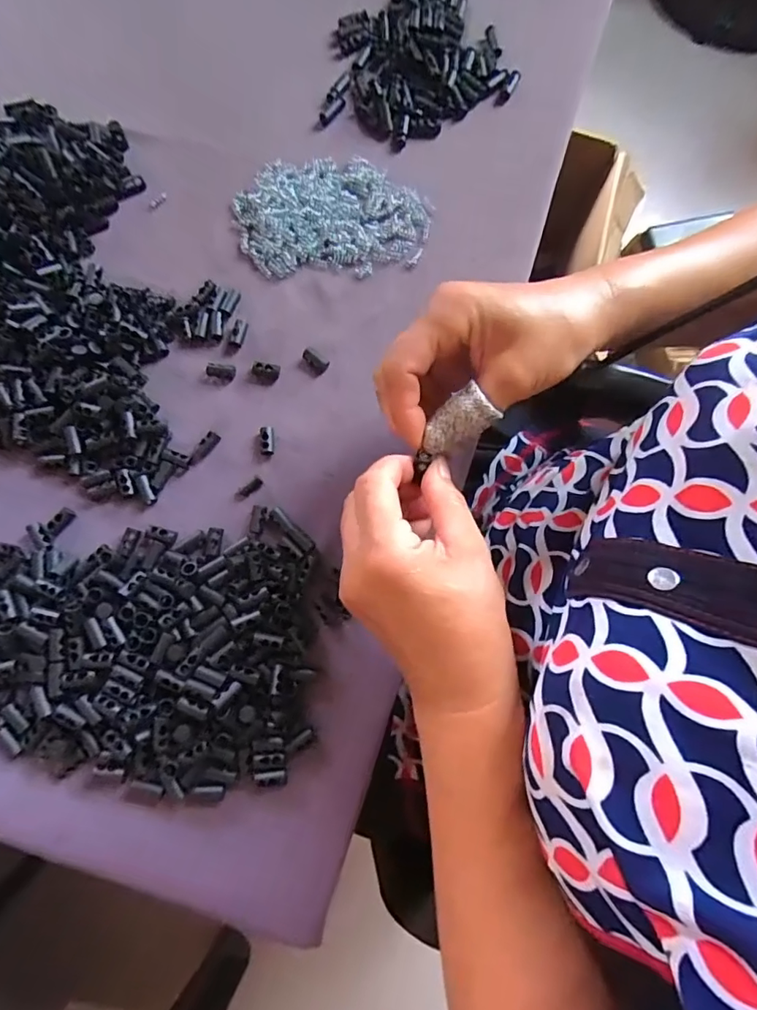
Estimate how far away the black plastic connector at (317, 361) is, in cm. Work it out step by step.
Edge pixels: (302, 352), (326, 371)
True size: about 2.1 cm
Size in the image = sqrt((326 - 302)^2 + (371 - 352)^2) = 31 px
Focal length: about 490 px
Distance from the camera = focal length * true size / size in the image = 490 * 2.1 / 31 = 33.2 cm
